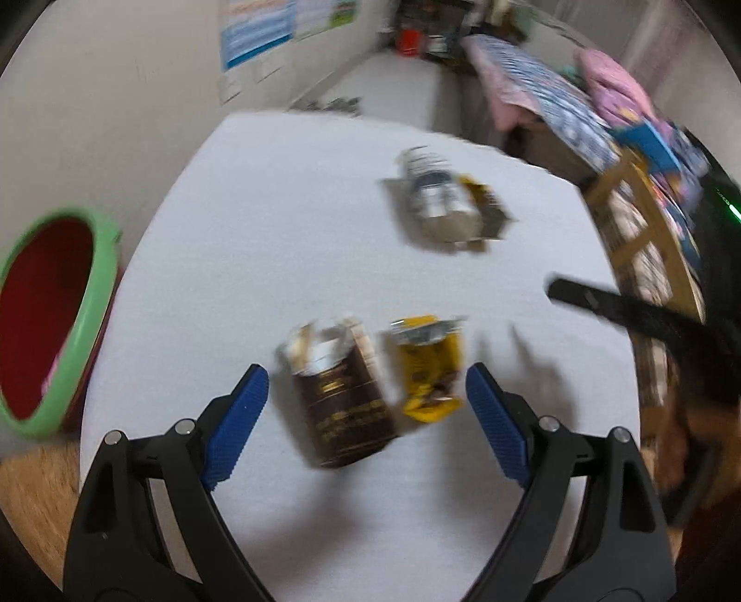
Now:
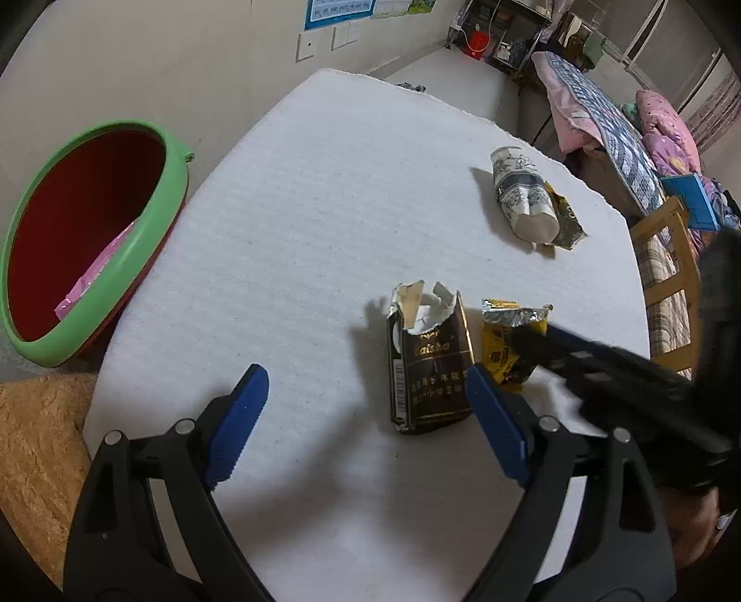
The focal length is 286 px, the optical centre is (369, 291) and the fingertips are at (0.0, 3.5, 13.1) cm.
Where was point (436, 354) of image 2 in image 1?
[341, 389]
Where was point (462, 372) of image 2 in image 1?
[372, 401]
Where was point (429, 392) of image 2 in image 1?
[341, 426]
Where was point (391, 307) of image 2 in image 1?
[292, 350]
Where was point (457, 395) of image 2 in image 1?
[371, 425]
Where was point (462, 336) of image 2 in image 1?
[366, 367]
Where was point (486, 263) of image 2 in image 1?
[399, 278]
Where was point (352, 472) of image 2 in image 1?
[292, 506]
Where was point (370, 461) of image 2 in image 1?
[307, 495]
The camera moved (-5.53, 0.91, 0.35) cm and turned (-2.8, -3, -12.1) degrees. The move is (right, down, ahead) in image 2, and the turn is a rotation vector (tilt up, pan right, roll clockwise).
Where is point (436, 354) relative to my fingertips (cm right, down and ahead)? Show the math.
Match in image 1: (341, 389)
Lens distortion: small
Without the rotation = (341, 389) rotated by (2.8, 3, 12.1) degrees = (338, 367)
Disparity in x = 338 - 436 = -98 px
Pixels from centre = 338 - 369 = -31 px
Depth = (focal length * move right - pixels from centre * move ahead) / disparity = (286 * (-5.53) - (-31) * 0.35) / (-98) = (-1581.58 - (-10.85)) / (-98) = -1570.73 / (-98) = 16.0 cm
Right of the camera: about 3.9 cm
Down from the camera: about 3.7 cm
Offset = (right, down, depth) - fingertips = (3.9, 3.7, 16.0) - (0.0, 3.5, 13.1) = (3.9, 0.2, 2.9) cm
Between the fingers? no
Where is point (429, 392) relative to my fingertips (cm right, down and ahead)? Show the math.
Match in image 1: (341, 426)
Lens distortion: too large to triangulate
Depth: about 14.3 cm
Right of the camera: about 3.2 cm
Down from the camera: about 5.4 cm
Offset = (right, down, depth) - fingertips = (3.2, 5.4, 14.3) - (0.0, 3.5, 13.1) = (3.2, 1.9, 1.2) cm
Between the fingers? no
